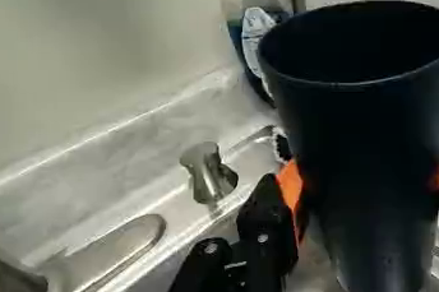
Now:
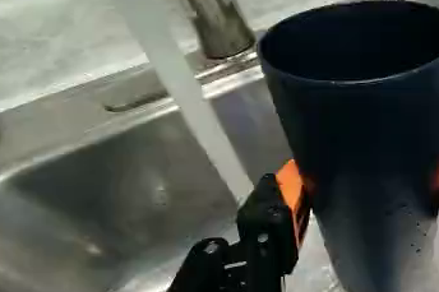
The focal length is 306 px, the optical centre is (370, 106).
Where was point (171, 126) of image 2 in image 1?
out of view
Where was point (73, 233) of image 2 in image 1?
out of view
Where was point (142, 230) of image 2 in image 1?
out of view
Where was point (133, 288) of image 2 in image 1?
out of view
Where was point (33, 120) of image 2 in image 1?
out of view
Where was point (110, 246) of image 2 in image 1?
out of view
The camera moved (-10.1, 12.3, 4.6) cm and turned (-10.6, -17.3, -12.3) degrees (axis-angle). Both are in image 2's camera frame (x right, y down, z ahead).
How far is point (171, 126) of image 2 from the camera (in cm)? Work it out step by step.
Match in image 1: out of view, so can't triangulate
Depth by eye: about 29.7 cm
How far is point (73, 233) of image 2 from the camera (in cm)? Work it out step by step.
Match in image 1: out of view, so can't triangulate
Depth by eye: about 28.8 cm
